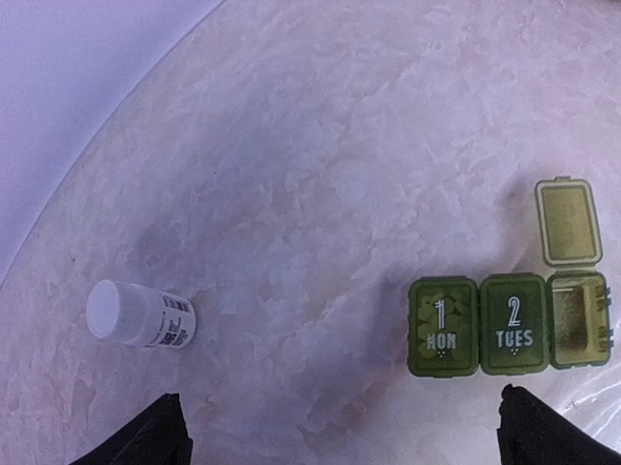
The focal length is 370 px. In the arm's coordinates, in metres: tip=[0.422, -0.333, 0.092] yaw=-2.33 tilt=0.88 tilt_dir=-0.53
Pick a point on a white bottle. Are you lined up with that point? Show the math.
White bottle: at (132, 315)
Going straight down, the gripper lands at: (385, 398)
Offset right in the image: about -0.109 m
Offset up in the image: about 0.035 m
Image right, in the arm's axes = (cos(yaw), sin(yaw)) = (cos(-2.33), sin(-2.33)) = (-0.688, -0.725)
Image up, in the arm's axes = (-sin(yaw), cos(yaw)) = (0.725, -0.688)
Move = offset right * image right + offset up * image up = -0.109 * (-0.688, -0.725) + 0.035 * (0.725, -0.688) = (0.100, 0.055) m
New position = tip + move = (0.422, -0.333) + (0.100, 0.055) = (0.522, -0.278) m
Distance to move = sqrt(0.100^2 + 0.055^2) = 0.114 m
Lined up (within 0.02 m)? 0.114 >= 0.02, so no
